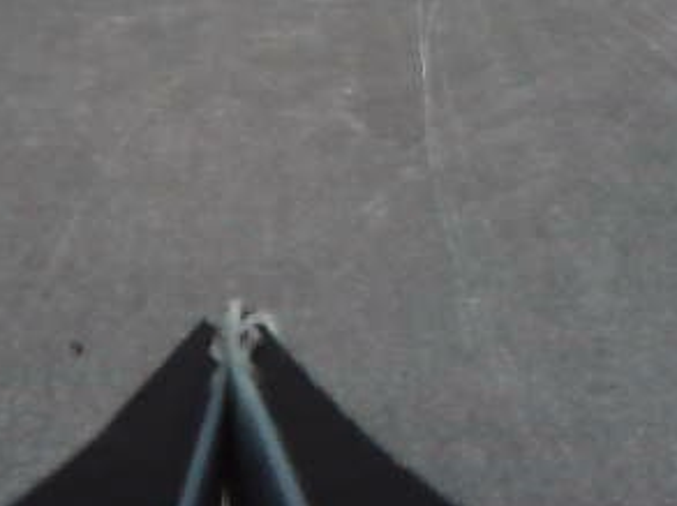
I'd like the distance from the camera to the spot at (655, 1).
Its depth is about 507 millimetres.
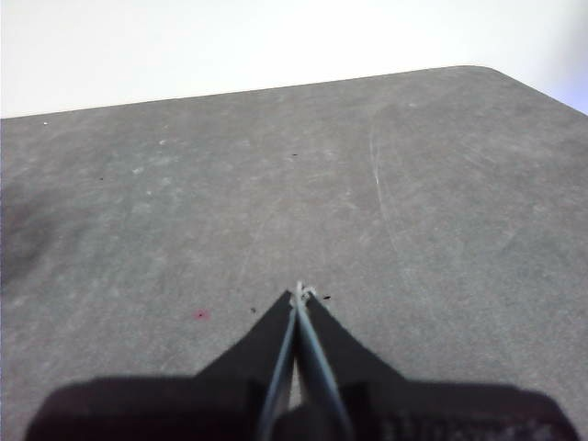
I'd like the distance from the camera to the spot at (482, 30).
Its depth is about 706 millimetres.
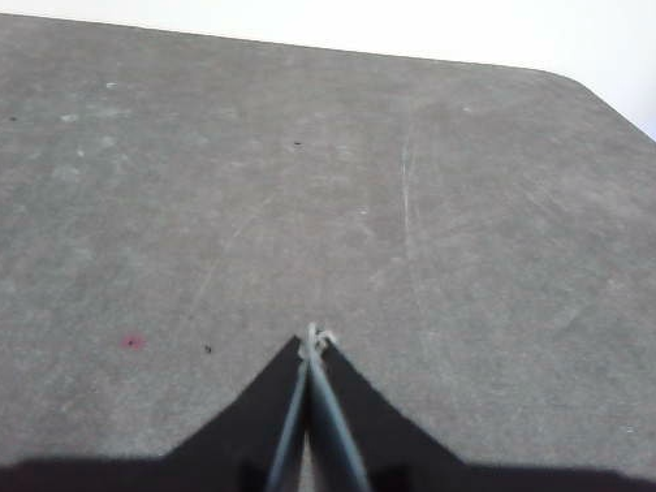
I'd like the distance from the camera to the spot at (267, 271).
Its depth is about 345 millimetres.
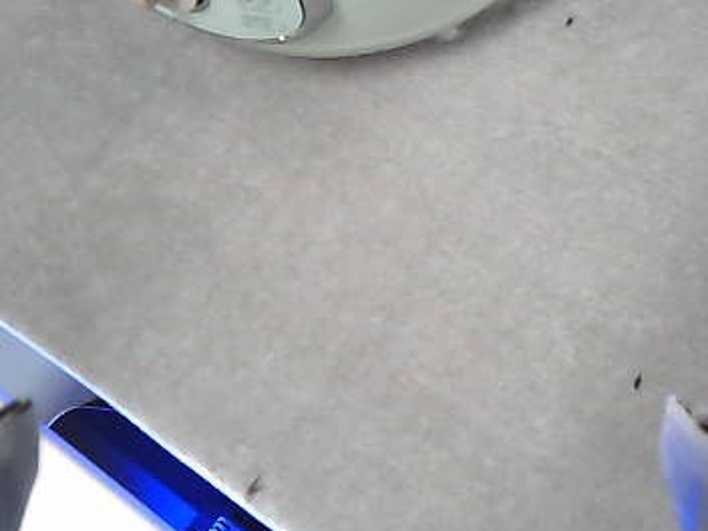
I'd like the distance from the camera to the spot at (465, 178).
Its depth is about 402 millimetres.
